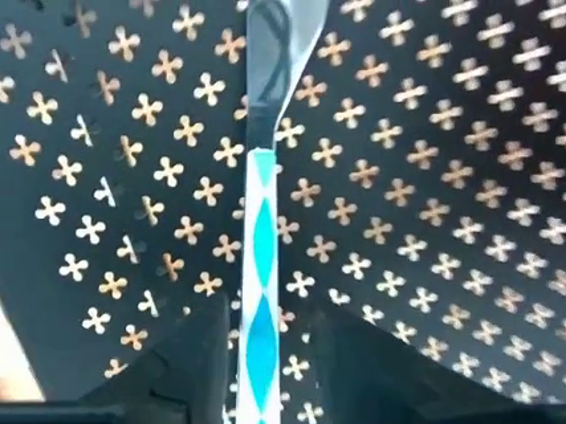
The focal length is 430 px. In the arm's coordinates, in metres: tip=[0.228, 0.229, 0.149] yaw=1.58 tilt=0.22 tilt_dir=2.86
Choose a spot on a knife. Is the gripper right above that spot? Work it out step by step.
Knife: pixel (260, 280)
Where the gripper would land: (269, 311)
Gap right in the image ≈ -0.002 m
Gap up in the image ≈ 0.008 m
Image right, in the arm's axes = (cos(yaw), sin(yaw)) = (cos(1.58), sin(1.58)) = (-0.009, 1.000)
Image up, in the arm's axes = (-sin(yaw), cos(yaw)) = (-1.000, -0.009)
Move = gap right · image right + gap up · image up = -0.002 · (-0.009, 1.000) + 0.008 · (-1.000, -0.009) = (-0.008, -0.002) m
Goal = tip + move = (0.228, 0.229) + (-0.008, -0.002) = (0.220, 0.227) m
Distance to move = √((-0.008)² + (-0.002)²) = 0.008 m
Lined up (within 0.02 m)? 0.008 < 0.02, so yes
